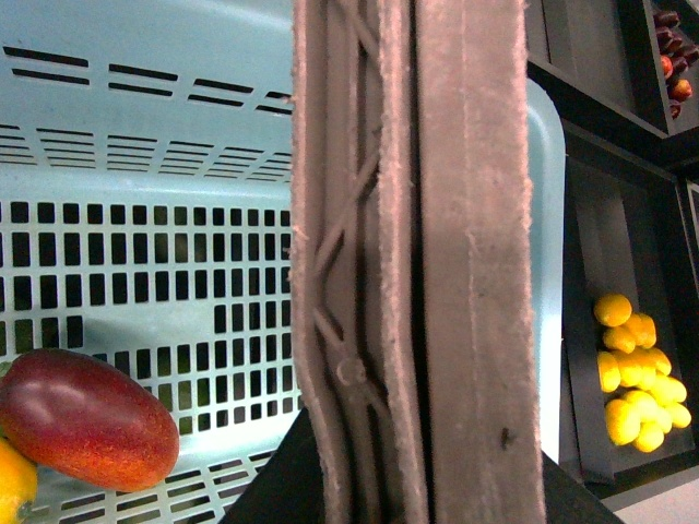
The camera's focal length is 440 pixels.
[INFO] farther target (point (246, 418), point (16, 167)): point (246, 418)
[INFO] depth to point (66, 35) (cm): 13
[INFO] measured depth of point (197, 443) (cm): 30
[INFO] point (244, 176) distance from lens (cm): 29
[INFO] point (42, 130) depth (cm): 19
